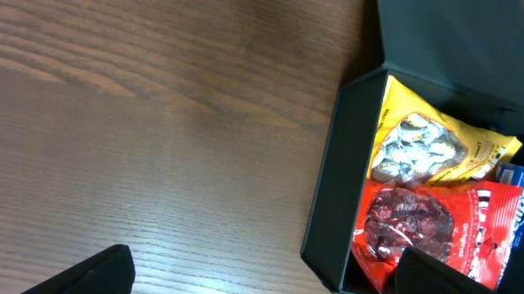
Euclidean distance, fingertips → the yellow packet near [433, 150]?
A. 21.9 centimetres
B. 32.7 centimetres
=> A
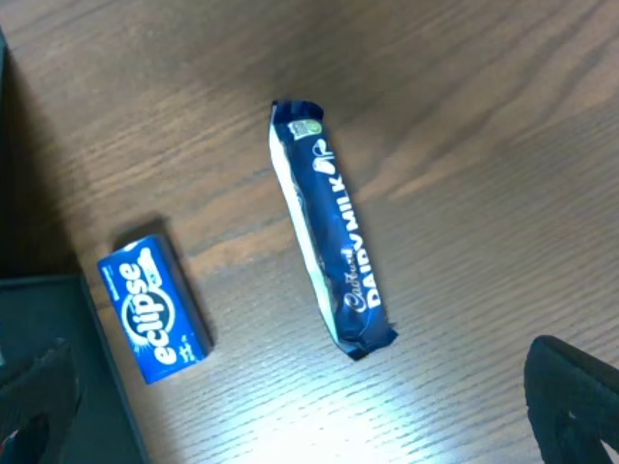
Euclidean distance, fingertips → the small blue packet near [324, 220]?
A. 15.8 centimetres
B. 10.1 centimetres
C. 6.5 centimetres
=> A
